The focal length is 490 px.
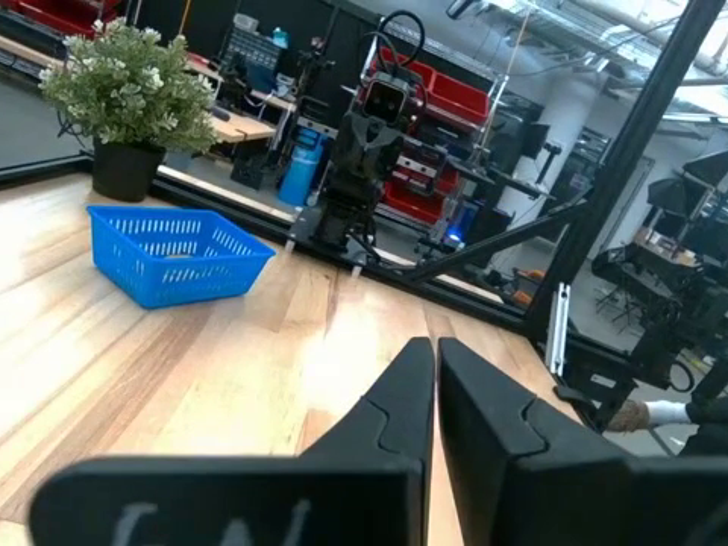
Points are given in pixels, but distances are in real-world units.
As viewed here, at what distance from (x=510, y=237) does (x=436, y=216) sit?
398.4 centimetres

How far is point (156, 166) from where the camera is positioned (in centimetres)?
68.4

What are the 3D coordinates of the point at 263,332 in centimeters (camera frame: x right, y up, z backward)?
(-10.0, -6.0, -49.7)

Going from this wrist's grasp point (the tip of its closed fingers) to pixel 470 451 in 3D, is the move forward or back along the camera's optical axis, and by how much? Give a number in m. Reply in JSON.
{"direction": "back", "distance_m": 0.032}

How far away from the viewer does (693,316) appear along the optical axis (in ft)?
2.541

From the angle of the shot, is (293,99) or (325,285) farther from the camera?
(293,99)

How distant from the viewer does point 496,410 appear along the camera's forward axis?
69 millimetres

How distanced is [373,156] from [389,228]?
13.984ft

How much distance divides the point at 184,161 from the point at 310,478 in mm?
2580

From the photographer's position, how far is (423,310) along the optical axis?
73.9cm

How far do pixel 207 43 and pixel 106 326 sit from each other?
493.3cm

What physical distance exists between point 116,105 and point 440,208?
418.0cm

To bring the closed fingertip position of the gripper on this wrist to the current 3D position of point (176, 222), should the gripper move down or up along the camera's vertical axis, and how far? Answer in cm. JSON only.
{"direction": "up", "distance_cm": 7.6}

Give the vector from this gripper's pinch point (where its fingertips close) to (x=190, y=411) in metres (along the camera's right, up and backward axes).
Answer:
(-0.140, -0.079, -0.248)

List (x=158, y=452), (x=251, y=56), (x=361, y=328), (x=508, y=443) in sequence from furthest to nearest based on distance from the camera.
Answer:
(x=251, y=56)
(x=361, y=328)
(x=158, y=452)
(x=508, y=443)

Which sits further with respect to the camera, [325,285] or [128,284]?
[325,285]

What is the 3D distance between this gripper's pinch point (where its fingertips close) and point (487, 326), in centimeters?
70.3

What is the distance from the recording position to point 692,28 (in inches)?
25.52

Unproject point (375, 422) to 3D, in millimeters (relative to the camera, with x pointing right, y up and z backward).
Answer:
(2, -20, -67)

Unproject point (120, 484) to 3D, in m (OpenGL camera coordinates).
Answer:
(-0.017, -0.015, -0.036)

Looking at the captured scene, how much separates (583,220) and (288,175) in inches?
136.65

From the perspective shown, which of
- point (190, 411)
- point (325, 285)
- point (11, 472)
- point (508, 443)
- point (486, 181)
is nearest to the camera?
point (508, 443)

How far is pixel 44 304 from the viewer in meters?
0.408

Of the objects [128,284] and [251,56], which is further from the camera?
[251,56]

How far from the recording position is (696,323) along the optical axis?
77.8 centimetres

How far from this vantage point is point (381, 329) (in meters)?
0.614

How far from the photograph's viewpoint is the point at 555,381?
683 millimetres
